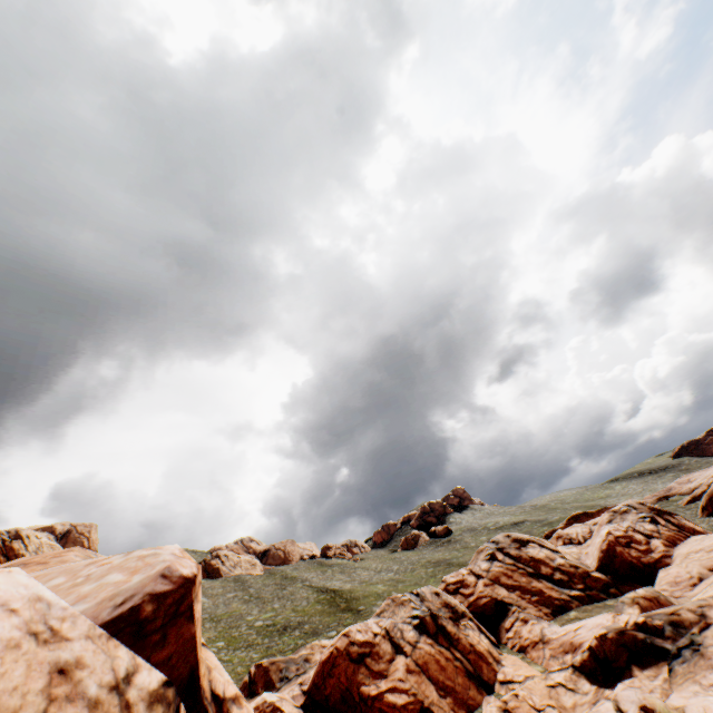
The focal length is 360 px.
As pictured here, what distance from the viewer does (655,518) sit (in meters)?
39.5

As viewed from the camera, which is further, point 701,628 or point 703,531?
point 703,531

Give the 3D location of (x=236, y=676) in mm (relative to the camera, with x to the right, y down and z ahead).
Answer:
(-12377, 33102, 36844)

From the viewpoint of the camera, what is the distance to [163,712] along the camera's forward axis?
6.86m

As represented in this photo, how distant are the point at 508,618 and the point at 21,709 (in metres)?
38.1

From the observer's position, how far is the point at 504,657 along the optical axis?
2789cm

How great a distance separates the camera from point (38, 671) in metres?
5.70

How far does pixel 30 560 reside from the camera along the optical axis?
55.0 ft

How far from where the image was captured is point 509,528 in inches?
2844

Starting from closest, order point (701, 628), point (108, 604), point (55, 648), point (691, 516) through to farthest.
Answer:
point (55, 648) < point (108, 604) < point (701, 628) < point (691, 516)

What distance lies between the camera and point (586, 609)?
3206cm

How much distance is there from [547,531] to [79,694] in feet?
233

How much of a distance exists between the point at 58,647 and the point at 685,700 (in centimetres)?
2687

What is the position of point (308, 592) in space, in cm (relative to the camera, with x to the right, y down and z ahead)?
(-807, 3922, 5934)

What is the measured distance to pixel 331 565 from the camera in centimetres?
7438

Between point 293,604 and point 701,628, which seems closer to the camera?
point 701,628

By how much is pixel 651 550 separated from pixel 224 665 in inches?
1854

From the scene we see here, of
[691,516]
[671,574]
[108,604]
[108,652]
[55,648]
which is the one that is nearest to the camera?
[55,648]

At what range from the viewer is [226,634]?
4800cm

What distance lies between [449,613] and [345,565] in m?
48.6

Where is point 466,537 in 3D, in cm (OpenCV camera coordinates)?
(2314, 3818, 7519)

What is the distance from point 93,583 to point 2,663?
6642 mm

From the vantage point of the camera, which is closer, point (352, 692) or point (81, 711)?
point (81, 711)
